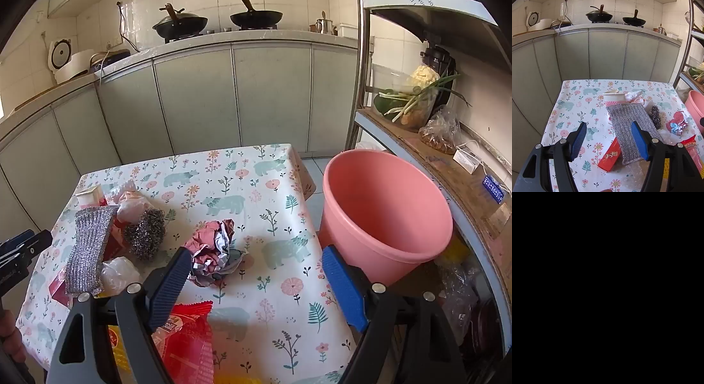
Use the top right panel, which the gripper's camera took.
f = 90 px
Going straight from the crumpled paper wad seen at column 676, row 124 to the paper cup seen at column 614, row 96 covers 18.7 centimetres.
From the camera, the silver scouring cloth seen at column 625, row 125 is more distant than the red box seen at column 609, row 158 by 4.2 centimetres.
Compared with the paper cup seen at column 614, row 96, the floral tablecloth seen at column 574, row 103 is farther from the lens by 7.6 centimetres.
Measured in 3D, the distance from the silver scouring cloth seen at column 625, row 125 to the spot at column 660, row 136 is 7.5 centimetres.
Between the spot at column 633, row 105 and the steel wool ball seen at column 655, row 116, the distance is 6.7 centimetres.
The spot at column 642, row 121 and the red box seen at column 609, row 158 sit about 9.8 centimetres from each other.
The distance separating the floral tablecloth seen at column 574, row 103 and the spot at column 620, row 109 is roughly 16.0 centimetres.
